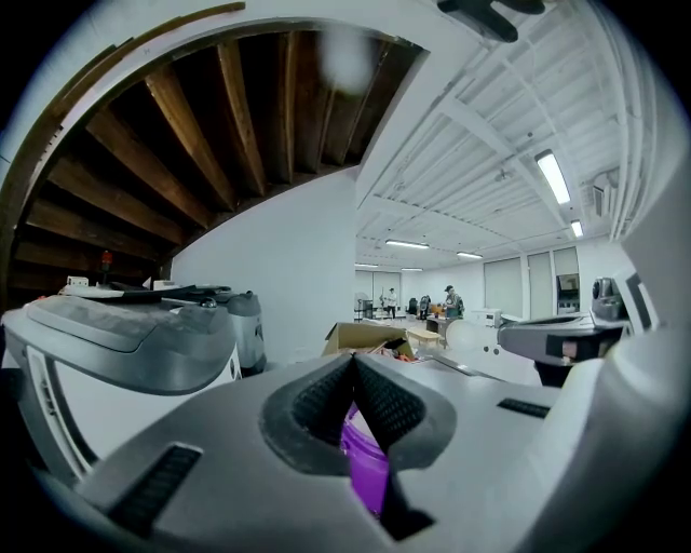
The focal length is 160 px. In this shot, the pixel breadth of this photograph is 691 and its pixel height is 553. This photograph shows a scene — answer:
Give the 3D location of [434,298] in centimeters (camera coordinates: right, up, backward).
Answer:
(284.6, -83.0, -503.9)

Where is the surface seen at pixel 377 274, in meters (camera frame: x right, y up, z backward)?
(0.885, -0.034, -5.045)

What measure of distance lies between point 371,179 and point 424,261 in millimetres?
3780

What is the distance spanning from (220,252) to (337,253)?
1041mm

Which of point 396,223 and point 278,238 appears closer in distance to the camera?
point 278,238

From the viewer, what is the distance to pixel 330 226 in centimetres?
152.0

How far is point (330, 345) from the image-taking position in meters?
0.943

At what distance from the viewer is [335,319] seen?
153.3 cm

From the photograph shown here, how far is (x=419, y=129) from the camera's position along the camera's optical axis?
0.939 metres

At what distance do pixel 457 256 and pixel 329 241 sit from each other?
14.635 ft

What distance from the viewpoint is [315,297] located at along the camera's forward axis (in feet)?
4.792

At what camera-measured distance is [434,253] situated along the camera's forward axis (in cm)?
425.9

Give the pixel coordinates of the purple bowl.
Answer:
(367, 466)

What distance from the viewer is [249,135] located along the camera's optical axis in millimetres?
690

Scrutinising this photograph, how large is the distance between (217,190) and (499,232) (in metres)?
5.096

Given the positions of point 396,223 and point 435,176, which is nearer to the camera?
point 435,176

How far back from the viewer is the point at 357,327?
102.6cm

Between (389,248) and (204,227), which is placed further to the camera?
(389,248)
